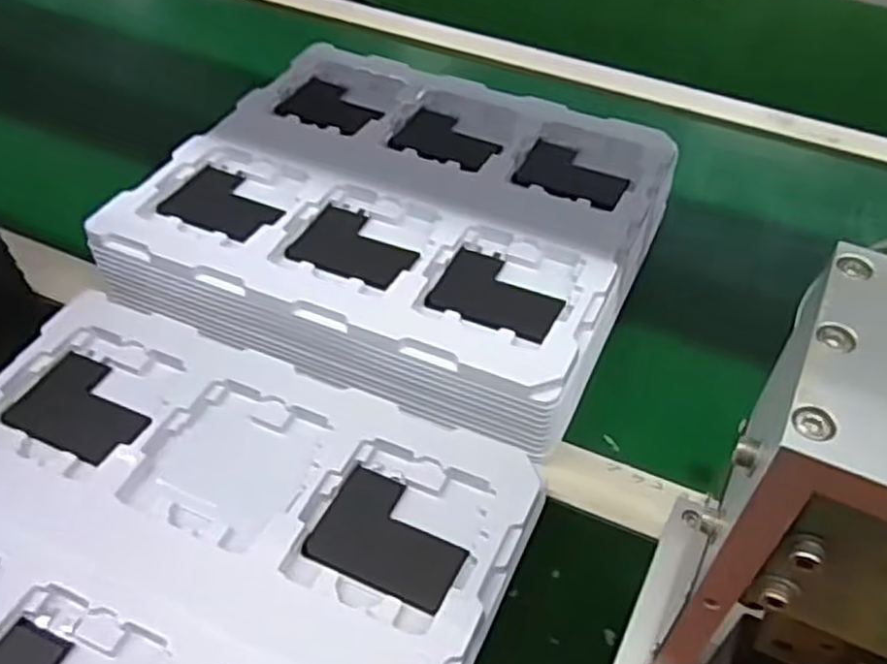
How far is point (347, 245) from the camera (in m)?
0.482
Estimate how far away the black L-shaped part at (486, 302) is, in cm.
46.3
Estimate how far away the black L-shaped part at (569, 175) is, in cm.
54.2
